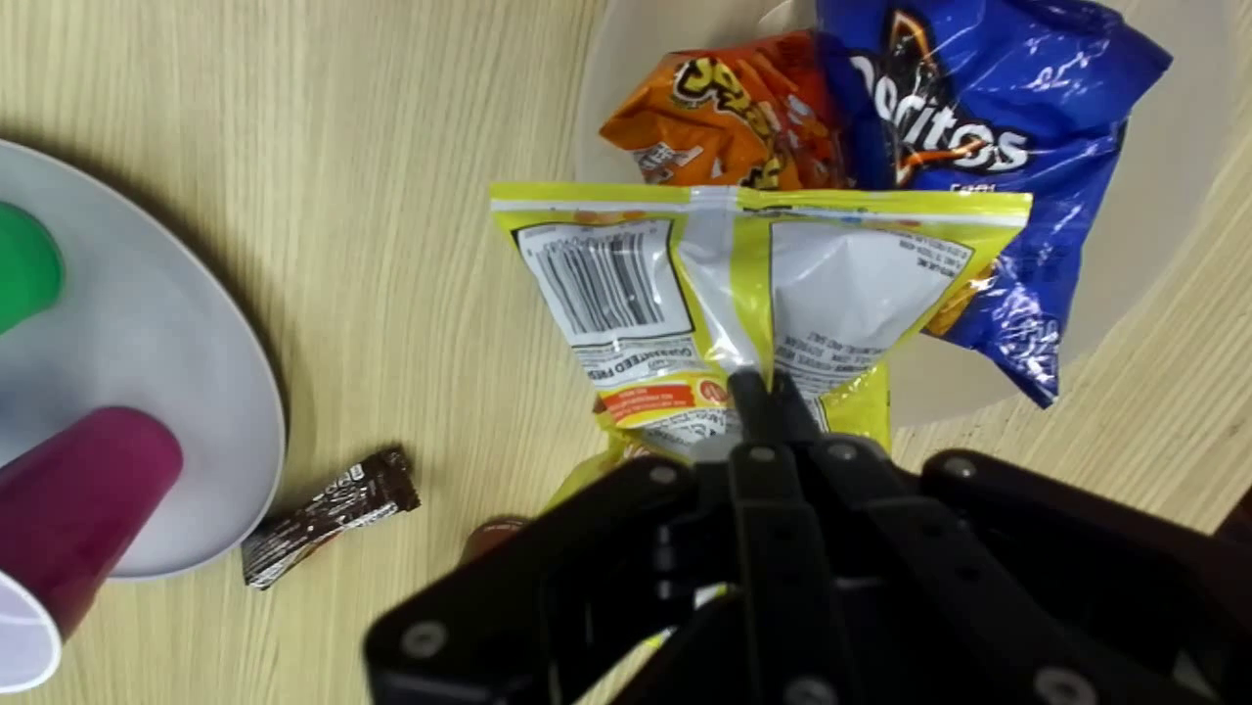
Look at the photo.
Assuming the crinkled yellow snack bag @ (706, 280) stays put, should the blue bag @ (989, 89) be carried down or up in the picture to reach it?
down
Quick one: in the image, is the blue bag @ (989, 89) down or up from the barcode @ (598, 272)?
up
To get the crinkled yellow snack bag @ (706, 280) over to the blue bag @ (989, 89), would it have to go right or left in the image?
right
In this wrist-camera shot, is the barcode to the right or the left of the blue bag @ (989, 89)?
left
